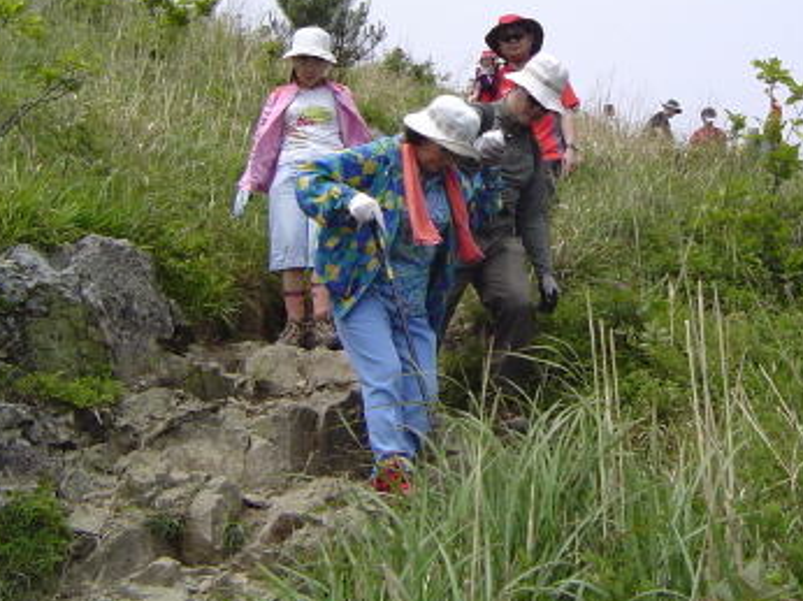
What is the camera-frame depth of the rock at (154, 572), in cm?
408.2
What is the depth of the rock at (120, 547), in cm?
424.6
